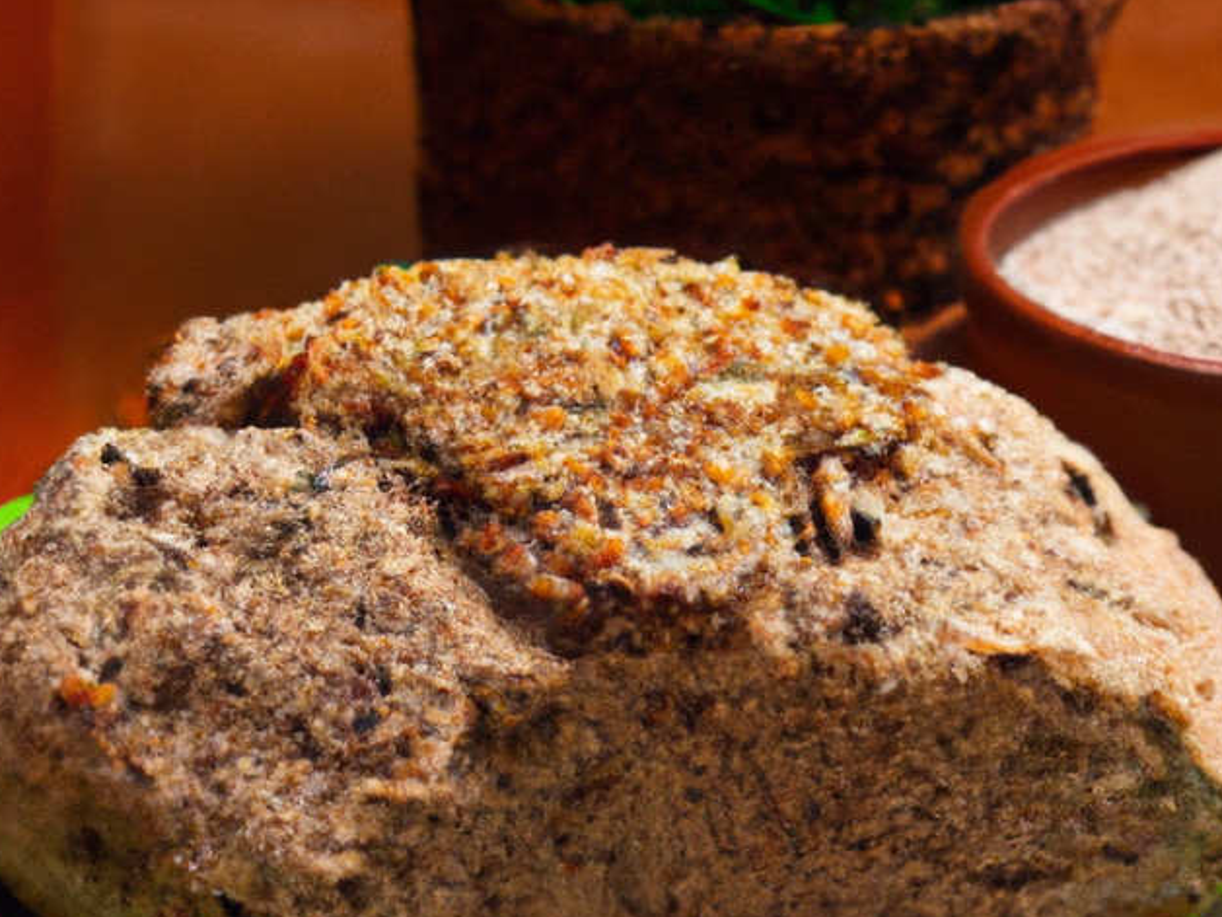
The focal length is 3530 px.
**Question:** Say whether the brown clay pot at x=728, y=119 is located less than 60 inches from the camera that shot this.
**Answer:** Yes

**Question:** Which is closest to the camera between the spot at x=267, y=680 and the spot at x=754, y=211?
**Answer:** The spot at x=267, y=680

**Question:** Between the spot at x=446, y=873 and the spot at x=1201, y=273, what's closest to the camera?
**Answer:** The spot at x=446, y=873

